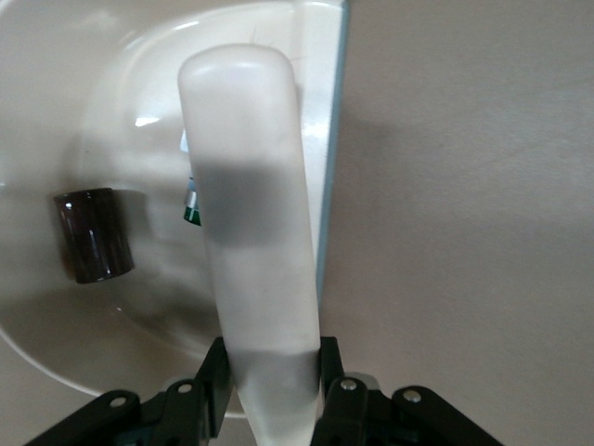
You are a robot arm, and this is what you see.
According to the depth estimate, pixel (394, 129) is 18.9 cm from the camera.
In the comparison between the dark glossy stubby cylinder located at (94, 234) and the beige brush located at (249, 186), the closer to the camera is the beige brush.
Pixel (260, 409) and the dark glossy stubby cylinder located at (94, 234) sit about 12.5 cm from each other.
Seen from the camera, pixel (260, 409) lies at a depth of 14.8 cm.
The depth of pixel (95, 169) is 20.2 cm.
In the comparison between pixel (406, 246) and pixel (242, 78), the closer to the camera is pixel (242, 78).
